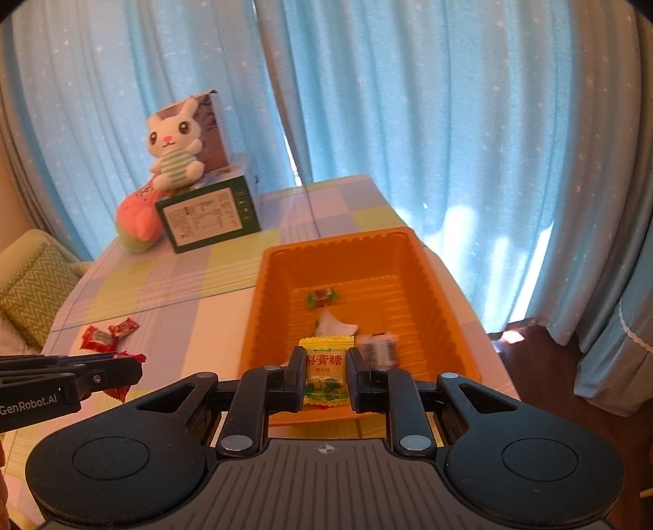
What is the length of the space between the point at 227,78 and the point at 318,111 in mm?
277

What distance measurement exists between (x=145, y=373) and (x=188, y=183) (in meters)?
0.39

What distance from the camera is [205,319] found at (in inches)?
17.55

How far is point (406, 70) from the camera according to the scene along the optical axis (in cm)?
63.2

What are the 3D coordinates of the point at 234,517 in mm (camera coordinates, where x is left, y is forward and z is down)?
(14, 37, 37)

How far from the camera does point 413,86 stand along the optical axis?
2.143ft

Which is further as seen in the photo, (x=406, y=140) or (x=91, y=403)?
(x=406, y=140)

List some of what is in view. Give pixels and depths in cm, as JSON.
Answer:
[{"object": "orange plastic tray", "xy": [432, 281], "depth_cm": 33.0}, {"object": "yellow lozenge packet", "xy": [326, 377], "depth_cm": 12.8}]

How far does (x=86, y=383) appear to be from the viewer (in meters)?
0.11

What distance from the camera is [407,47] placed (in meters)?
0.58

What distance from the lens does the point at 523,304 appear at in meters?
1.05

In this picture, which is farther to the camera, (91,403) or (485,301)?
(485,301)

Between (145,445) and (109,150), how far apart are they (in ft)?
4.02

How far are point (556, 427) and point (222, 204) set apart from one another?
2.033 ft

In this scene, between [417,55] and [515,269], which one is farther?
[515,269]

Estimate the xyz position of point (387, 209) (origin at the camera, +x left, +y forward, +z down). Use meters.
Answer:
(-0.132, 0.614, -0.151)

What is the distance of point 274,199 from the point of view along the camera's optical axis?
2.492 feet

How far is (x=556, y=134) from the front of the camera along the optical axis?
1.950 feet
